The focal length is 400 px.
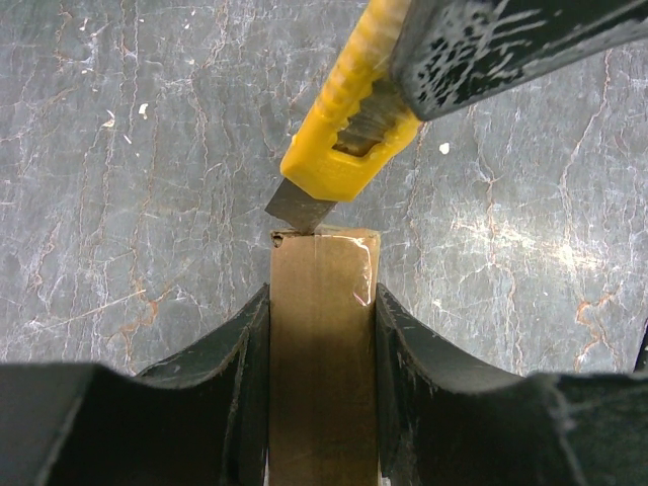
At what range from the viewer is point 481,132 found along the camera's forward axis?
0.829 ft

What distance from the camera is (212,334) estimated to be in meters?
0.097

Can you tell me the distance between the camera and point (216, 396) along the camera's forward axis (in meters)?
0.062

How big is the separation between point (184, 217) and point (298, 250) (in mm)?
165

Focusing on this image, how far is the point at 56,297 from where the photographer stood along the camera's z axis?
26.2 centimetres

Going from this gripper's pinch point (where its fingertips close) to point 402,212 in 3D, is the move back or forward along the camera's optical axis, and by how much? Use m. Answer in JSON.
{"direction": "forward", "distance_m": 0.103}

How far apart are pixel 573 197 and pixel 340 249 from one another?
0.197m

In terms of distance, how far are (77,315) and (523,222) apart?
0.295 meters

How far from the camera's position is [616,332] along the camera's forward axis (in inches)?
9.41

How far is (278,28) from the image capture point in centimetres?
26.6

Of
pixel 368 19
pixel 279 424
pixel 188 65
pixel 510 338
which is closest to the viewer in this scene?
pixel 368 19

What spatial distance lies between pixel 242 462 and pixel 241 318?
0.126 feet

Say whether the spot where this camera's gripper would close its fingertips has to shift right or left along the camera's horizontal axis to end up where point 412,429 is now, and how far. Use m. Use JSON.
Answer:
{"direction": "right", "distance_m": 0.017}

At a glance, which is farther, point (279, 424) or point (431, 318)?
point (431, 318)

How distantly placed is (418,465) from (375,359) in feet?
0.158

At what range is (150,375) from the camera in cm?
7.2

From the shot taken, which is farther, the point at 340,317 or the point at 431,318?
the point at 431,318

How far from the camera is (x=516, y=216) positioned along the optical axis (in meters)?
0.248

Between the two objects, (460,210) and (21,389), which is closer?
(21,389)

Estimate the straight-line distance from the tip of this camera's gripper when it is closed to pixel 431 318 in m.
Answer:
0.120

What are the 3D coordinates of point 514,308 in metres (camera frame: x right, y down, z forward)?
(0.114, 0.040, 0.244)

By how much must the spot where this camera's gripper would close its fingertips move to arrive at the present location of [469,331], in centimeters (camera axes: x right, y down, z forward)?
(8.8, 3.5, 9.5)

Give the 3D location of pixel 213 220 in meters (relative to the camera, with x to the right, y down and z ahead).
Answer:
(-0.077, -0.015, 0.259)

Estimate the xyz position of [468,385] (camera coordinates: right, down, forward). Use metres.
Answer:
(0.021, 0.021, 0.060)

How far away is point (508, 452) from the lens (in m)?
0.042

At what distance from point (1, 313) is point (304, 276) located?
0.259 meters

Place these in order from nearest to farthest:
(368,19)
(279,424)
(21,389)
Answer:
(21,389) < (368,19) < (279,424)
